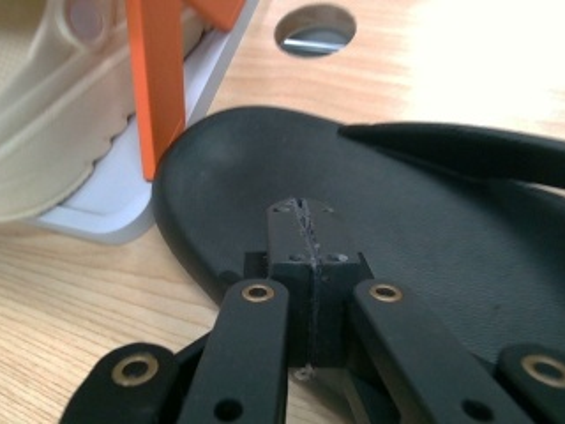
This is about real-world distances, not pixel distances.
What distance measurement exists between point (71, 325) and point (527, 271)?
0.182m

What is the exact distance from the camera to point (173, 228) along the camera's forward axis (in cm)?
16.4

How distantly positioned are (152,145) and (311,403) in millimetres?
125

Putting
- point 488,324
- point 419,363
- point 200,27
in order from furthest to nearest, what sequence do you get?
point 200,27, point 488,324, point 419,363

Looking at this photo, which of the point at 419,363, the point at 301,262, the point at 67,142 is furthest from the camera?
the point at 67,142

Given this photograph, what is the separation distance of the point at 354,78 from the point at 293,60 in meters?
0.038

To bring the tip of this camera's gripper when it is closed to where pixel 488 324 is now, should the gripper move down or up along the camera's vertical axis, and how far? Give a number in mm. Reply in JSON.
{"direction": "down", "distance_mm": 28}

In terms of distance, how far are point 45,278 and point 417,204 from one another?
174 millimetres

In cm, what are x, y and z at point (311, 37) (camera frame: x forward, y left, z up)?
(25.0, -1.9, 11.3)

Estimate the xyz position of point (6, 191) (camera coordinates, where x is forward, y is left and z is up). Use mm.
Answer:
(161, 120, 9)

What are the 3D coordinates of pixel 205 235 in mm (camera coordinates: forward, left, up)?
(161, 32, -10)

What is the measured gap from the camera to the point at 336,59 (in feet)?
0.726

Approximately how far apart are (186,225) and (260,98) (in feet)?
0.301

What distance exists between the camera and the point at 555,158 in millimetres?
125

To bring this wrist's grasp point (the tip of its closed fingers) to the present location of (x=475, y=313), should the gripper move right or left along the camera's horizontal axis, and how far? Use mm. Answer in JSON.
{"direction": "right", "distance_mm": 56}

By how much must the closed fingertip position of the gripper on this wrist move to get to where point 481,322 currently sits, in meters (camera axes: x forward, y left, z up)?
(0.007, -0.056, -0.027)

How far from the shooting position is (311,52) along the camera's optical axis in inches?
9.30

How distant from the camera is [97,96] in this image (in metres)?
0.178

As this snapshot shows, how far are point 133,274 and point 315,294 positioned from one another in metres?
0.122

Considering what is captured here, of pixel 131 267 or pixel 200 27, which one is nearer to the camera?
pixel 131 267

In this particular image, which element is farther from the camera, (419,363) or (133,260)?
(133,260)

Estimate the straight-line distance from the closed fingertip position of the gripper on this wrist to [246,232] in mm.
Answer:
53

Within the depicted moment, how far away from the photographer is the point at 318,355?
81 millimetres

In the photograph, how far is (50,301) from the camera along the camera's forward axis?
0.173 m

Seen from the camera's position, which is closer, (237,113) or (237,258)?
(237,258)

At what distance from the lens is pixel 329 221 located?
0.096m

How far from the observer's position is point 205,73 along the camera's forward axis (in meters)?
0.215
